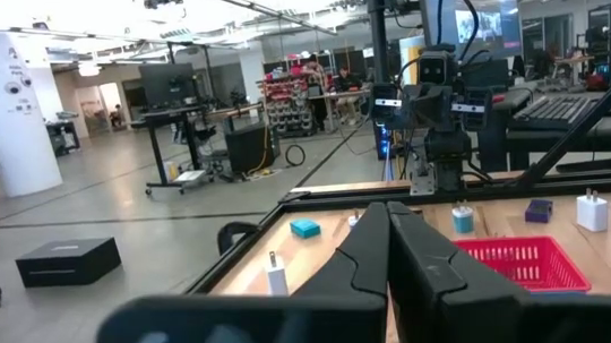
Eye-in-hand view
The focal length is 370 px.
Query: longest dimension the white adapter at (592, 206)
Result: 0.2 feet
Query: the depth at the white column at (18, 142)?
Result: 13.9 feet
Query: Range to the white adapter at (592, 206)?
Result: 1.8 feet
